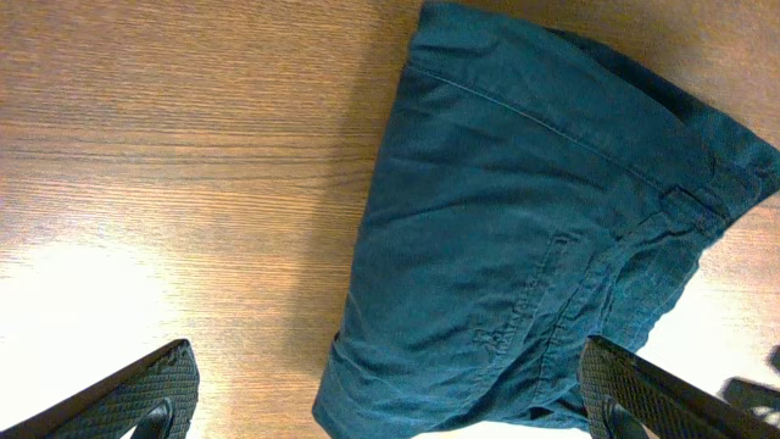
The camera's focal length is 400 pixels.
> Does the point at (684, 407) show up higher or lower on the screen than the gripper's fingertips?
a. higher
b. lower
b
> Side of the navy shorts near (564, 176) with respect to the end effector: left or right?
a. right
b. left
a
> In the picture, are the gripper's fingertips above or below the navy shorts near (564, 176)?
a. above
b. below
b
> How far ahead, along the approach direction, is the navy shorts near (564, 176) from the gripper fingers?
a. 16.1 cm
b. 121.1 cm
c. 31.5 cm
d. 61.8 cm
a
